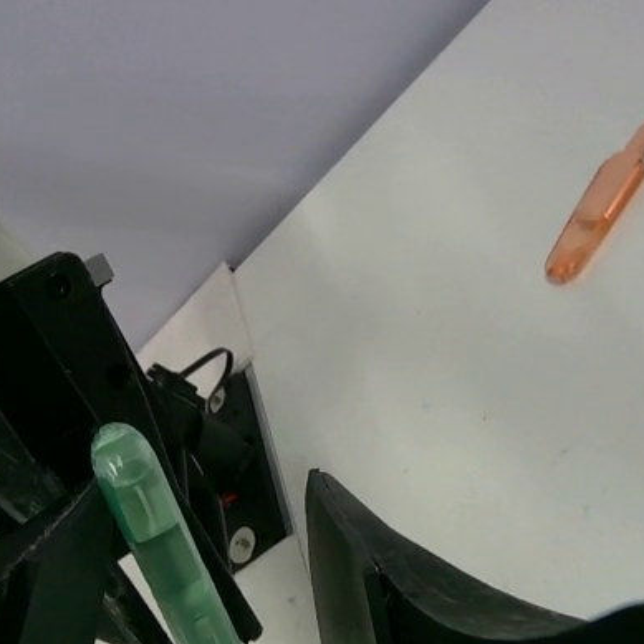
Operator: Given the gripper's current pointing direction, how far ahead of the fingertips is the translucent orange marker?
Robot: approx. 27.2 cm
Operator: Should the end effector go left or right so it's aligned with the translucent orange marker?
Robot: right
